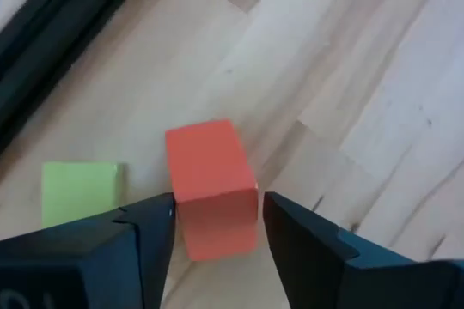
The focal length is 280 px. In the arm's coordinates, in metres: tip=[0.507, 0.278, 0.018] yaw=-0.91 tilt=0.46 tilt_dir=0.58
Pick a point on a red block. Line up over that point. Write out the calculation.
Red block: at (179, 206)
Going straight down, the gripper lands at: (221, 206)
Gap right in the picture ≈ -0.016 m
Gap up in the picture ≈ 0.001 m
Picture right, in the arm's axes = (cos(yaw), sin(yaw)) = (cos(-0.91), sin(-0.91)) = (0.614, -0.790)
Picture up, in the arm's axes = (-sin(yaw), cos(yaw)) = (0.790, 0.614)
Move = gap right * picture right + gap up * picture up = -0.016 * (0.614, -0.790) + 0.001 * (0.790, 0.614) = (-0.009, 0.013) m
Goal = tip + move = (0.507, 0.278) + (-0.009, 0.013) = (0.498, 0.291) m
Distance to move = sqrt((-0.009)^2 + 0.013^2) = 0.016 m
Lined up already (within 0.02 m)? 0.016 < 0.02, so yes
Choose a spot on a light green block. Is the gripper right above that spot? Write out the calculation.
Light green block: at (81, 193)
Going straight down, the gripper lands at: (221, 206)
Gap right in the picture ≈ -0.053 m
Gap up in the picture ≈ 0.006 m
Picture right, in the arm's axes = (cos(yaw), sin(yaw)) = (cos(-0.91), sin(-0.91)) = (0.614, -0.790)
Picture up, in the arm's axes = (-sin(yaw), cos(yaw)) = (0.790, 0.614)
Move = gap right * picture right + gap up * picture up = -0.053 * (0.614, -0.790) + 0.006 * (0.790, 0.614) = (-0.028, 0.046) m
Goal = tip + move = (0.507, 0.278) + (-0.028, 0.046) = (0.479, 0.324) m
Distance to move = sqrt((-0.028)^2 + 0.046^2) = 0.054 m
Lined up (within 0.02 m)? 0.054 >= 0.02, so no
